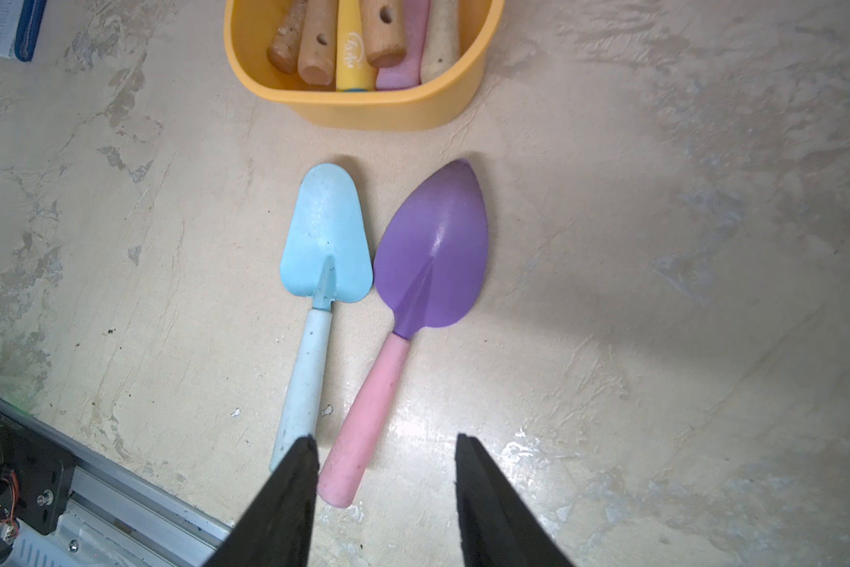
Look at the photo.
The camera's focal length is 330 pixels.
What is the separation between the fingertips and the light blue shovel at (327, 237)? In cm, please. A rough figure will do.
roughly 17 centimetres

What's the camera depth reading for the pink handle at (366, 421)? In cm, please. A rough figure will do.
roughly 21 centimetres

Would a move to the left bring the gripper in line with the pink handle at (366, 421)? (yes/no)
yes

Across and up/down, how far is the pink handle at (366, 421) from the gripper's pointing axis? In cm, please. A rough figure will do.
1 centimetre left, 8 centimetres down

